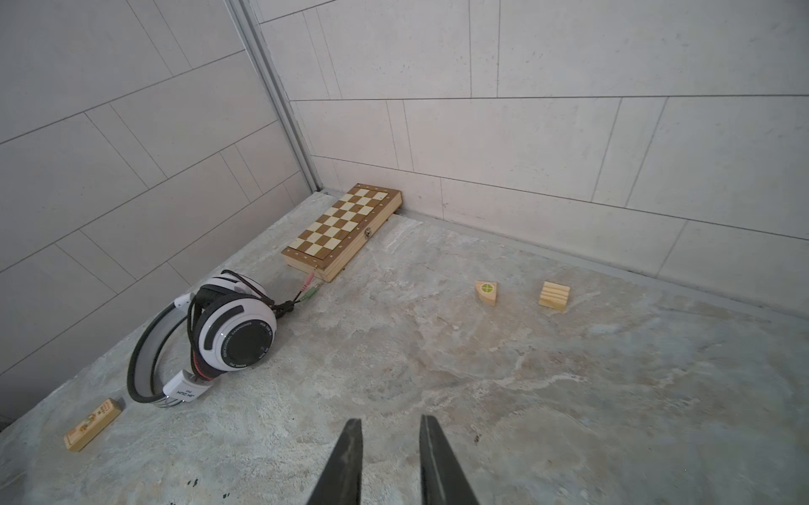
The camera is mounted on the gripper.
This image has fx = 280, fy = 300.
The white-and-black plastic headset and the chessboard at pixel (324,248): which one is closer to the gripper's fingertips? Answer: The white-and-black plastic headset.
I'm trying to figure out the layout here. Is the white-and-black plastic headset on the left or the right of the small wooden block at pixel (554,293) in the photo? Answer: Left.
Would a 5 inches forward shift leave the gripper's fingertips short of the small wooden block at pixel (554,293)? Answer: Yes.
